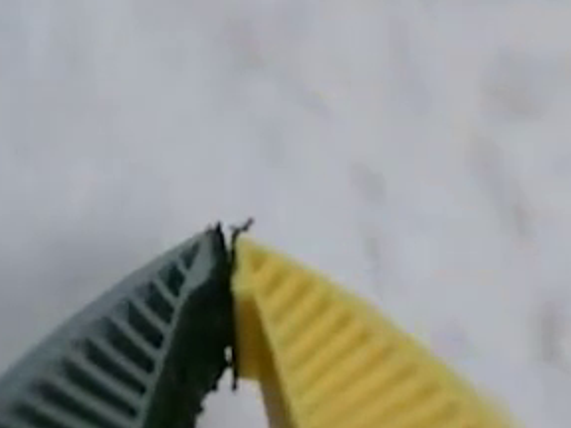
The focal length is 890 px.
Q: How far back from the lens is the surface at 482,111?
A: 0.189 meters.
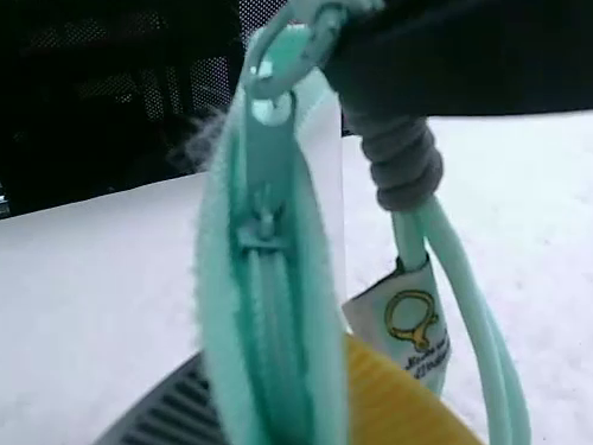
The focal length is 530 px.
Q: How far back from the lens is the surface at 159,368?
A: 0.356 meters.
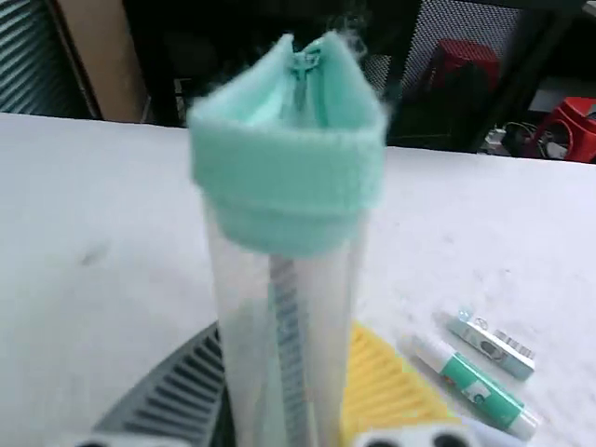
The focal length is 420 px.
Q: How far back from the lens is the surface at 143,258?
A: 0.367 meters.
